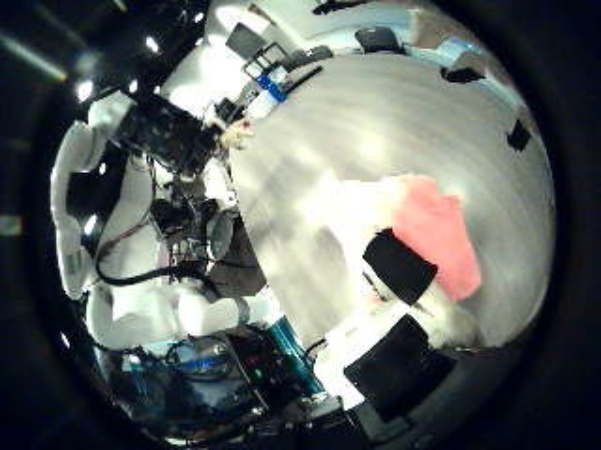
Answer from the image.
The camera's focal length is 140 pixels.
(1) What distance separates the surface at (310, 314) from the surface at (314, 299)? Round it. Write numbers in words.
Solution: Four centimetres.
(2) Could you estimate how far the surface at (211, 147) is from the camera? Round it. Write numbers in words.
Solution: Nineteen centimetres.
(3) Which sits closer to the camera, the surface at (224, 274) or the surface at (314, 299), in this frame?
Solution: The surface at (314, 299).
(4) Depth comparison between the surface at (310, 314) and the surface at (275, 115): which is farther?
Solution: The surface at (275, 115).
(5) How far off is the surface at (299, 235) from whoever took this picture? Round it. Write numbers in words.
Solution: Forty centimetres.
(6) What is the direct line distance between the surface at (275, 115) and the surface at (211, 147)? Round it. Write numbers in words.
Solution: Seventy-six centimetres.
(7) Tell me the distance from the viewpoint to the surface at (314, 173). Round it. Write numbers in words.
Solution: Forty-three centimetres.
